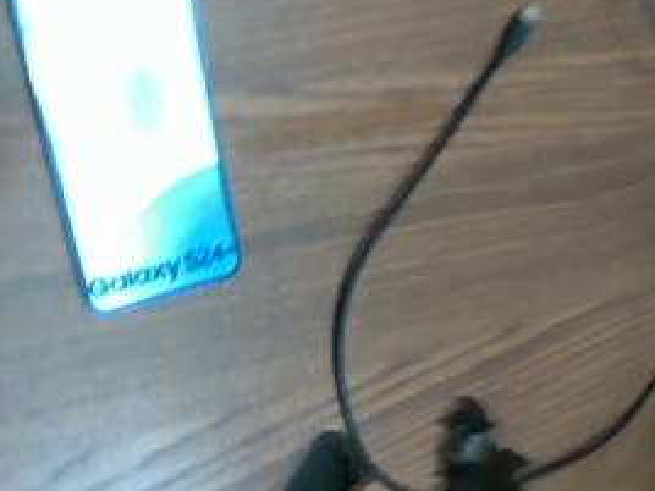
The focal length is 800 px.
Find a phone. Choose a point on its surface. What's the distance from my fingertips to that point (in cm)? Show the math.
Where the fingertips would meet: pixel (365, 470), depth ≈ 9.5 cm
Phone: pixel (103, 1), depth ≈ 34.7 cm
Forward = object depth − fingertip depth = 34.7 − 9.5 = 25.2 cm
Right of the fingertips ≈ -11.7 cm
Down from the fingertips ≈ -11.6 cm
Distance = √(forward² + right² + down²) = √(25.2² + (-11.7)² + (-11.6)²) = 30.1 cm
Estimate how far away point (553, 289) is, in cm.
51.2
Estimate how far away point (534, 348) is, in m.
0.511
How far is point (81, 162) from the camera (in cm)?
35.1
